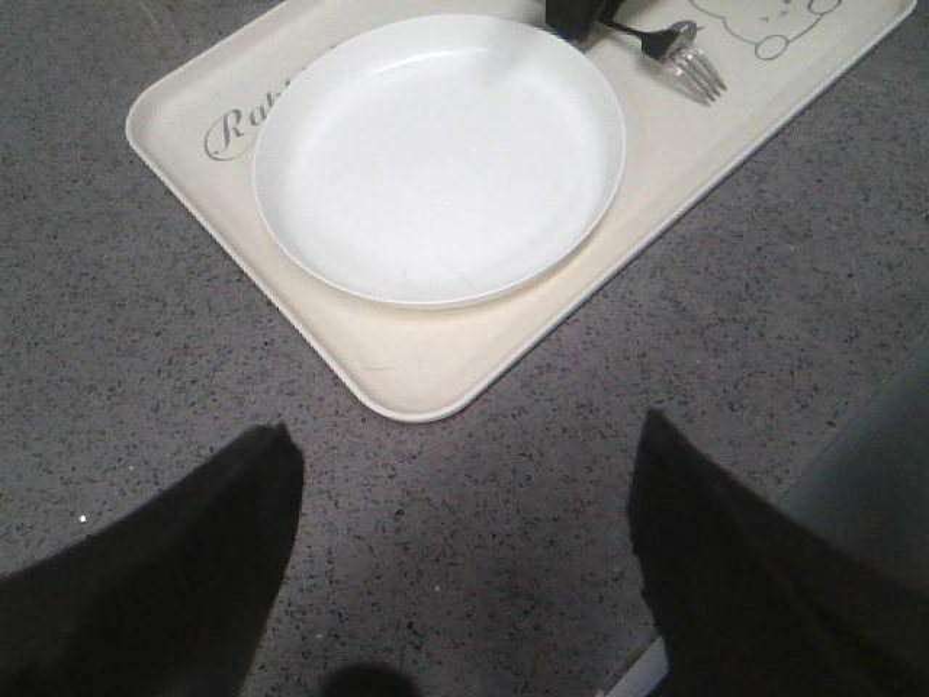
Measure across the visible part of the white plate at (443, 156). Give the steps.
True size ≈ 18.2 cm
Edge pixels: (256, 161), (623, 161)
Size in pixels = 623 − 256 = 367 px
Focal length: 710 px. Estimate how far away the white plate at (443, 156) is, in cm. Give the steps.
Distance from the camera = focal length × true size / size in pixels = 710 × 18.2 / 367 = 35.2 cm
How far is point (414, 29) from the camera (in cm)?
39.9
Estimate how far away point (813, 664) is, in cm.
6.8
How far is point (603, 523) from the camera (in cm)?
27.6
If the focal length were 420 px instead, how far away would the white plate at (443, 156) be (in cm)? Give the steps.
Distance from the camera = focal length × true size / size in pixels = 420 × 18.2 / 367 = 20.8 cm
